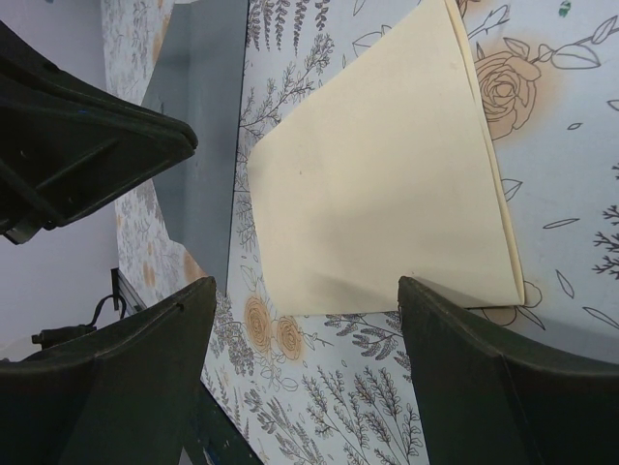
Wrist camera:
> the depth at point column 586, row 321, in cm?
Approx. 10.1 cm.
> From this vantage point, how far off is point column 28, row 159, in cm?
Approx. 18.4 cm.
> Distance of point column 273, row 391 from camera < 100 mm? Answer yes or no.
No.
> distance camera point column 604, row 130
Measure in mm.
Approx. 94 mm.
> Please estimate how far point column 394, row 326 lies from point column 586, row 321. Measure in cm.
Approx. 7.2 cm.
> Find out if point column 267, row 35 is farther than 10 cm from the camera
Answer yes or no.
Yes.
